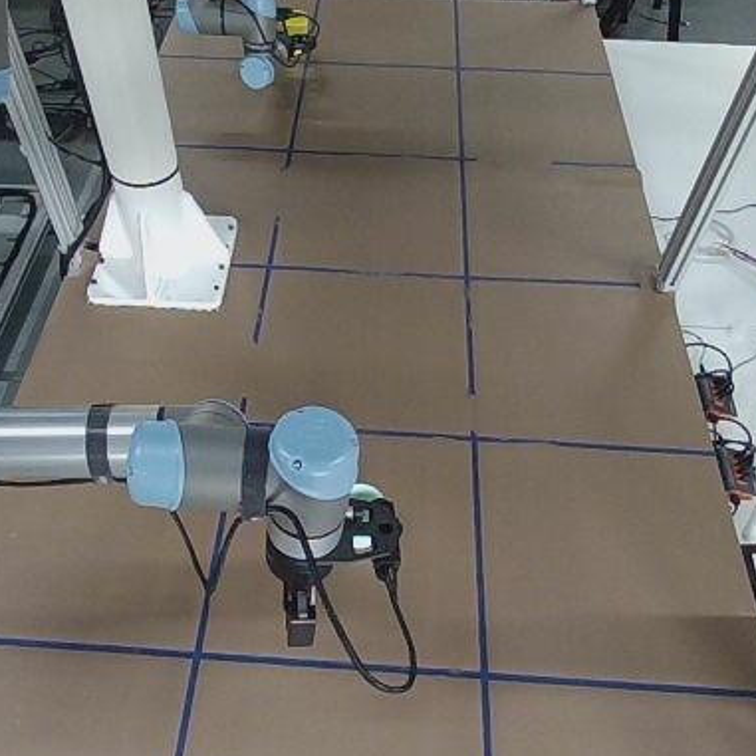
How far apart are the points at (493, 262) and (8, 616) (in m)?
1.102
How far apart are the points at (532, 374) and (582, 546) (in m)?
0.351
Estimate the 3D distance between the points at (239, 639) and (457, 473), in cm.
43.8
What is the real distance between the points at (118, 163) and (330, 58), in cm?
98.1
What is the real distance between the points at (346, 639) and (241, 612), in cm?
15.8
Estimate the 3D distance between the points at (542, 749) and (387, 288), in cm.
88.4
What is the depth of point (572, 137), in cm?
176.6
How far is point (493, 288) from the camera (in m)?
1.452
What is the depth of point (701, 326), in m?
1.539
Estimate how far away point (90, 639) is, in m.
1.036
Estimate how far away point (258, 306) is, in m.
1.416
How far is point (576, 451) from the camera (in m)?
1.227
